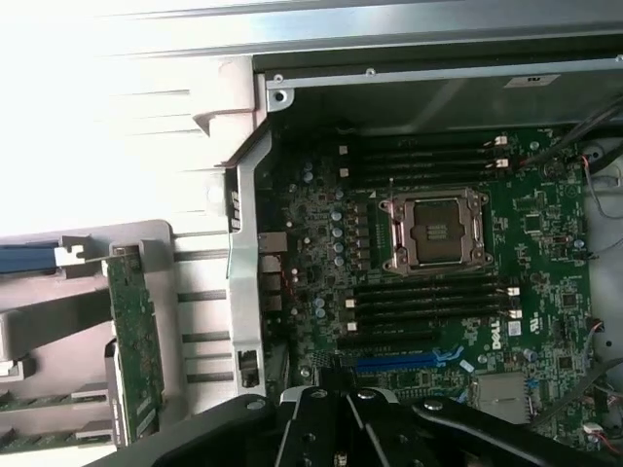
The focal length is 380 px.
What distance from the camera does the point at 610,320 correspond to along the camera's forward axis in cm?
36.1

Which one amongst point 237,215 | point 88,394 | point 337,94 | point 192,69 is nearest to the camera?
point 237,215

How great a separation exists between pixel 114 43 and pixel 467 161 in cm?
36.0

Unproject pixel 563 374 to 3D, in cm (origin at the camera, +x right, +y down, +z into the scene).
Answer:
(23.7, 12.8, 35.6)

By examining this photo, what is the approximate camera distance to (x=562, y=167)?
1.169 feet

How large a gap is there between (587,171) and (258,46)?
1.072 feet

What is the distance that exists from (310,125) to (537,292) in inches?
10.25

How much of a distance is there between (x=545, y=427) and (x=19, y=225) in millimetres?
539

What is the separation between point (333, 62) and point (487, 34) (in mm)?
245

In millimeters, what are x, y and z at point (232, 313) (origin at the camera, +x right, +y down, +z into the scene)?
(-42, 40, 204)

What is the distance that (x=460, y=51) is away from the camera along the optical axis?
219 millimetres

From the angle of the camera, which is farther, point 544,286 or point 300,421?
point 544,286

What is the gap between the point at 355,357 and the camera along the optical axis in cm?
35.4

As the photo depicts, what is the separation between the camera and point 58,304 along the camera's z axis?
0.291m

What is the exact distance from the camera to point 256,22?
1.218 ft

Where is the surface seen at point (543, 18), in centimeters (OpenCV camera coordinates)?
(22.4, -21.1, 36.4)

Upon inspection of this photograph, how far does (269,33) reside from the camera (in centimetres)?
37.1

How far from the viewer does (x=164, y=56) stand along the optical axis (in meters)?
0.372

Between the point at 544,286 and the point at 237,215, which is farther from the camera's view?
the point at 544,286

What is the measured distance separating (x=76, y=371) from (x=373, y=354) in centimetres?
28.1

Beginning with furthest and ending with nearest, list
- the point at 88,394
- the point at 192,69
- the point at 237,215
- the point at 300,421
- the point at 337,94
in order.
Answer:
the point at 192,69, the point at 88,394, the point at 337,94, the point at 237,215, the point at 300,421

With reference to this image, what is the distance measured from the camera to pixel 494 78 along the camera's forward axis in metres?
0.238
